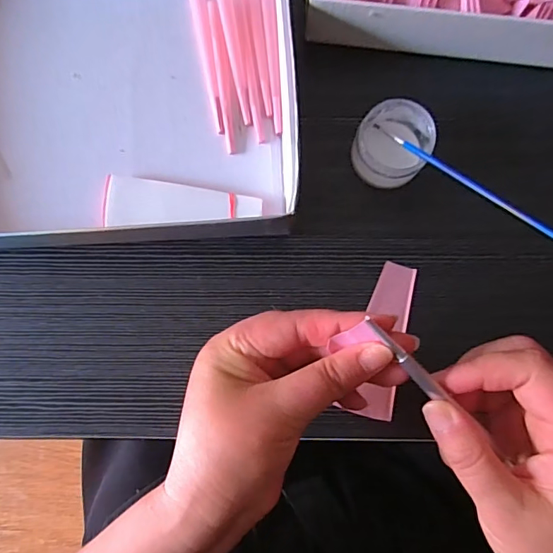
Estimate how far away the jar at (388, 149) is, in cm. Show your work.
Endpoints: (392, 98), (392, 189)
True size ≈ 6.4 cm
Apparent size = 189 − 98 = 91 px
Focal length ≈ 460 px
Depth = focal length × true size / apparent size = 460 × 6.4 / 91 = 32.4 cm
